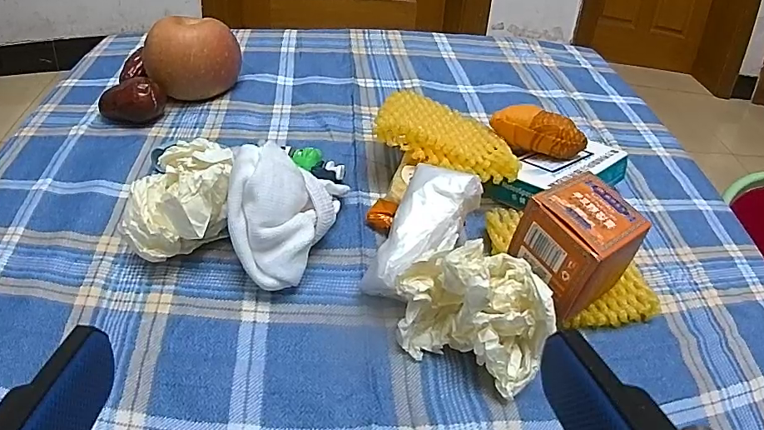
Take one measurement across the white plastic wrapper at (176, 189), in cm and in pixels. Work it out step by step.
Physical size ≈ 5.6 cm
Edge pixels: (170, 256), (181, 142)
Size in pixels = sqrt((181 - 170)^2 + (256 - 142)^2) = 115 px
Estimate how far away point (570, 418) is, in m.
0.089
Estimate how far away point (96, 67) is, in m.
0.442
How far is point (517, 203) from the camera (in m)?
0.280
